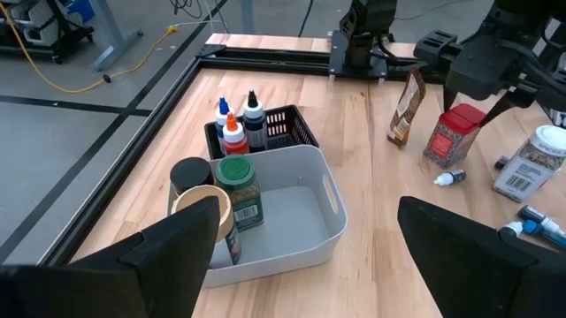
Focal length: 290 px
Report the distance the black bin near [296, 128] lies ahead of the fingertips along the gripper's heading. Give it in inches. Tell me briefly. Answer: Estimated 14.9 in.
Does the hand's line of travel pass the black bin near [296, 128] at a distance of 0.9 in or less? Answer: no
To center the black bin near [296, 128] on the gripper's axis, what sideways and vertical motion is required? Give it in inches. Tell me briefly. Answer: You'd move 0.3 in right and 2.3 in down.
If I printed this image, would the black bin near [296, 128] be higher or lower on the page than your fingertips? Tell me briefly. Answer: The black bin near [296, 128] is higher in the image.
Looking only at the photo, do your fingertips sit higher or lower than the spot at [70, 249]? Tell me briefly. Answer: The fingertips are higher in the photo.
